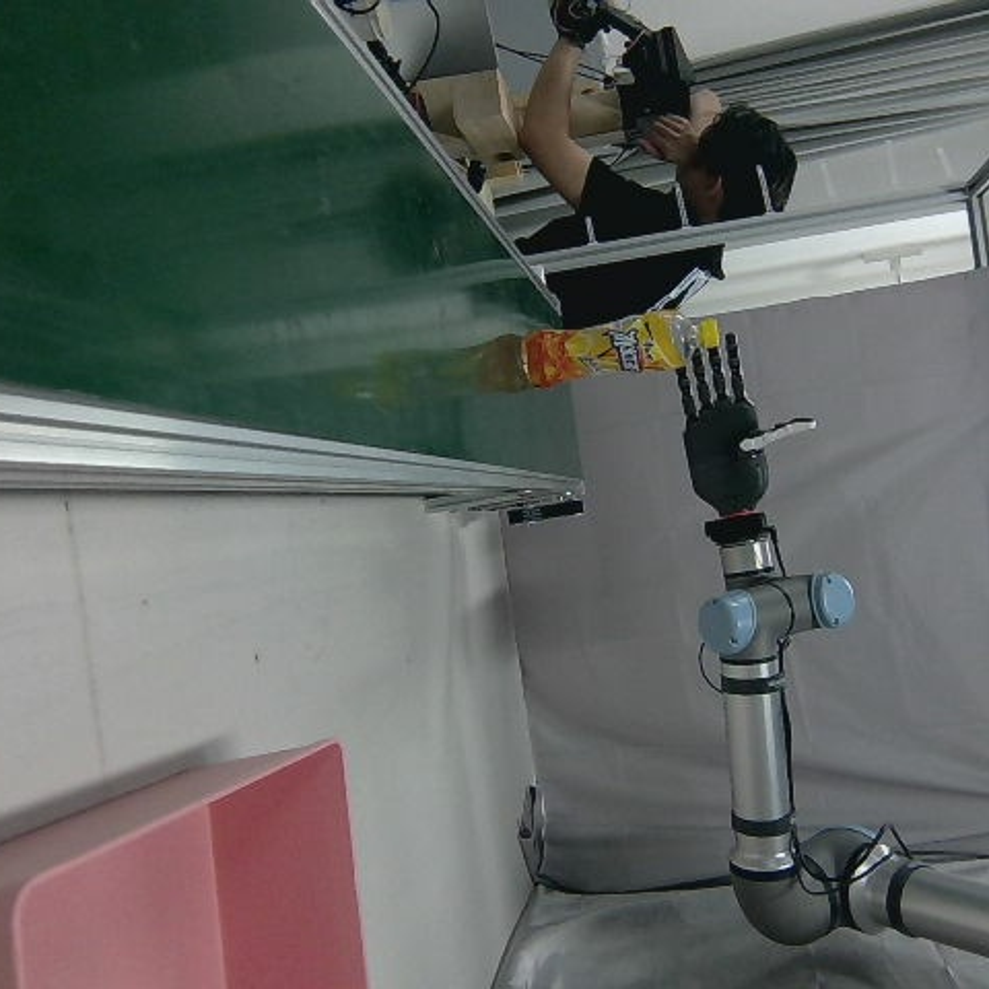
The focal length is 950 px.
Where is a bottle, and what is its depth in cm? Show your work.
Position in the image: (594, 349)
Endpoints: (616, 321), (624, 372)
Size in pixels = sqrt((624 - 616)**2 + (372 - 321)**2) = 52 px
True size ~ 6.3 cm
Distance from the camera = focal length * true size / size in pixels = 950 * 6.3 / 52 = 115.1 cm
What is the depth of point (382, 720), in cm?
102.7
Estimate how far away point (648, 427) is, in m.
1.684
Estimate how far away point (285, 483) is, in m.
0.435
